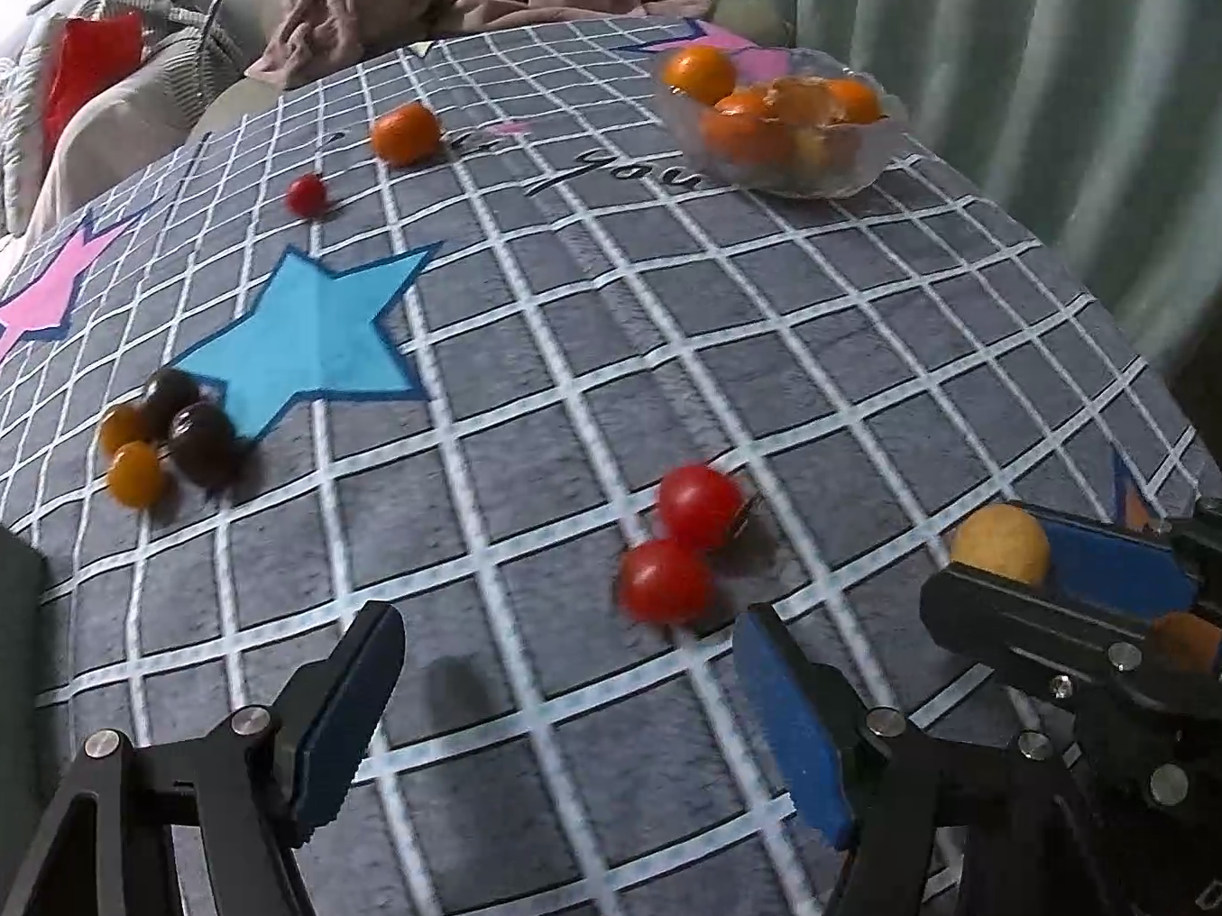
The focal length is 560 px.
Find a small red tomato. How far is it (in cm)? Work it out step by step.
Position in the image: (662, 585)
Edge pixels: (617, 581), (712, 581)
Span in the image = 712 − 617 = 95 px
Physical span ≈ 2.2 cm
Distance from the camera = focal length × physical span ÷ span in the image = 560 × 2.2 ÷ 95 = 13.0 cm
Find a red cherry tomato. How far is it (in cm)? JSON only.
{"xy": [307, 198], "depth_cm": 23.4}
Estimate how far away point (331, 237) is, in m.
0.230
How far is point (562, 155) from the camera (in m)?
0.251
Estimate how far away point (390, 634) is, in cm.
10.4
